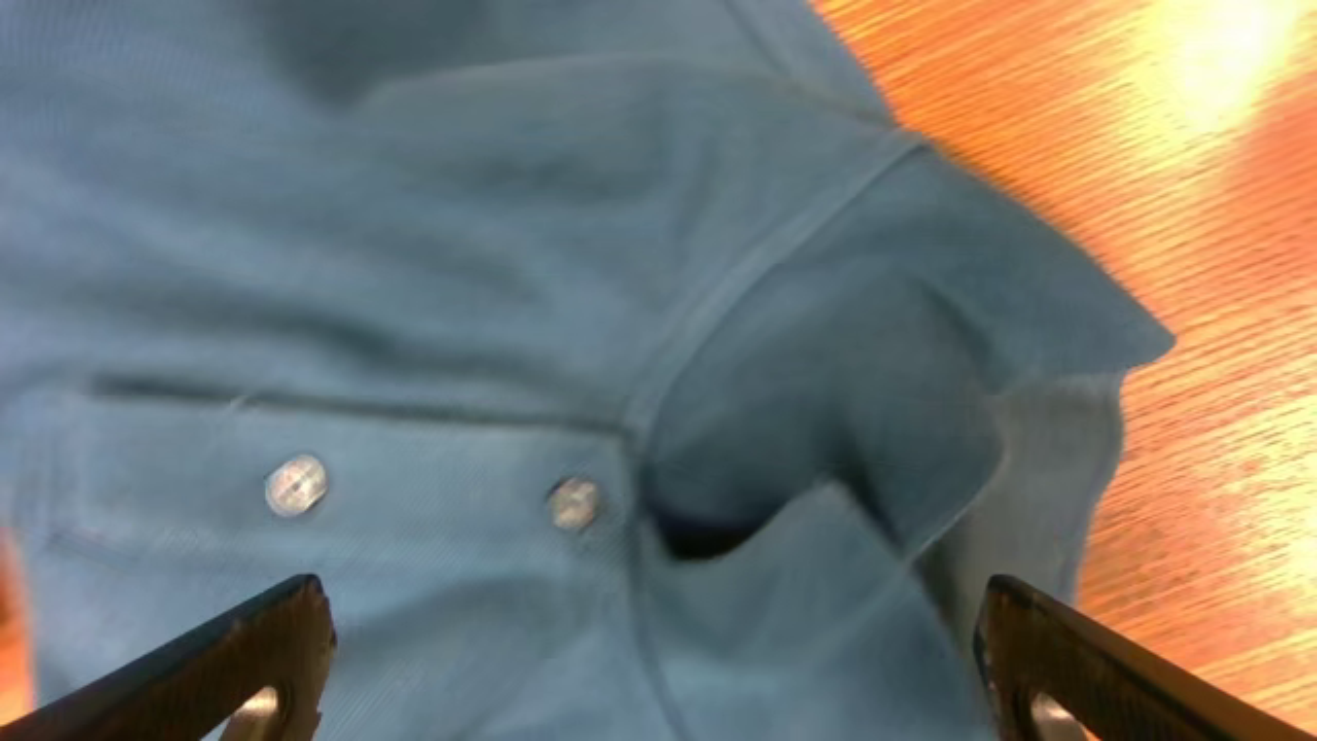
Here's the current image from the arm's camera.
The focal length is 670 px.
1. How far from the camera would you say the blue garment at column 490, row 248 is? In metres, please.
0.196 metres
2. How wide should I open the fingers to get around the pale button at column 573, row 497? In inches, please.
0.6 inches
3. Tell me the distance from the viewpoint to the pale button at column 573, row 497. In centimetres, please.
19.9 centimetres
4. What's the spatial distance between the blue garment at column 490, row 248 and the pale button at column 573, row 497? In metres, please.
0.077 metres
